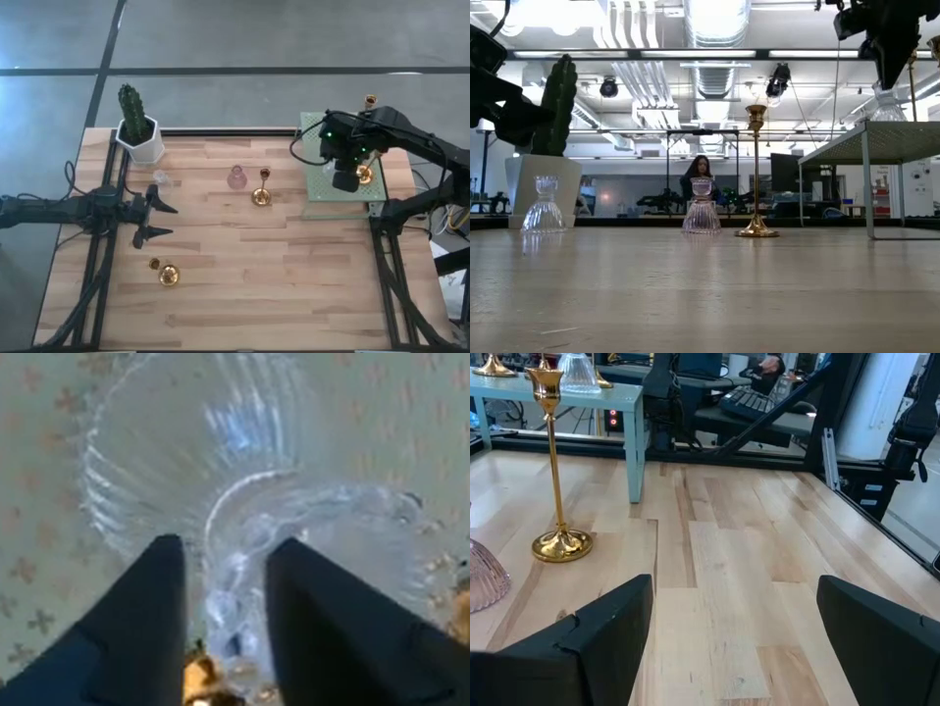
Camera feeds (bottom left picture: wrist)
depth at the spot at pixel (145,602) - 8.1 cm.
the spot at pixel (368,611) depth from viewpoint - 8.2 cm.
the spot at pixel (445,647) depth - 7.4 cm.
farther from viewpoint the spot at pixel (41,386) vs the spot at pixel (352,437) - The spot at pixel (352,437).
